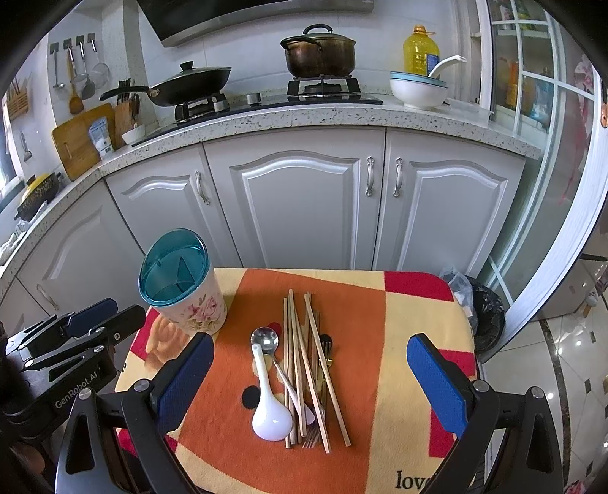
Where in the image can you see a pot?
(319, 53)

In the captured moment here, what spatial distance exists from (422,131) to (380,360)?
0.481m

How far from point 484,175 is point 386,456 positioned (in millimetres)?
663

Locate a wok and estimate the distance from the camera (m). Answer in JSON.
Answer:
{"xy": [190, 86], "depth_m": 0.504}

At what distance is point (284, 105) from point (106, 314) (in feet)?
1.817

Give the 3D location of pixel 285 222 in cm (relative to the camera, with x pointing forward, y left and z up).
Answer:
(65.6, 6.0, 13.4)

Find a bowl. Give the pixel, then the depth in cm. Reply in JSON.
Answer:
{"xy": [416, 91], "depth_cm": 36.5}

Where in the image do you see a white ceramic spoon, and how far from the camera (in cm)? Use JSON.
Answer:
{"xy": [266, 403], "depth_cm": 26.5}

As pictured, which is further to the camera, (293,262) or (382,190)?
(293,262)

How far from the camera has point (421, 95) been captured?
36.8 centimetres

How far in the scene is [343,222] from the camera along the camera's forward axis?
63.6 centimetres

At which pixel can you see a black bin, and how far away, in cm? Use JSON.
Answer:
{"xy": [485, 315], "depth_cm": 61.0}

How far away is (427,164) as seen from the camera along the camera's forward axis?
47.6 centimetres

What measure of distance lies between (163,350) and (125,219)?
0.641 meters

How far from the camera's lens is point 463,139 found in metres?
0.401

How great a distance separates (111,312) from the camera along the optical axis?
0.504 feet

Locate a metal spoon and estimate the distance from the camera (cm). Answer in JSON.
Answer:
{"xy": [265, 338], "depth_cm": 32.8}

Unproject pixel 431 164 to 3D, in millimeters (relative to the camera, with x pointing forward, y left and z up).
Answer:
(474, -306, 257)

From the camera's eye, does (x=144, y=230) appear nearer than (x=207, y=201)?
No

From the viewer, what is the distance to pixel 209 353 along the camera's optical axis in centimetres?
10.7

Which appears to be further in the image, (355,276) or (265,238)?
(265,238)

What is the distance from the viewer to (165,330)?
366mm

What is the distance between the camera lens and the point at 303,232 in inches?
26.61
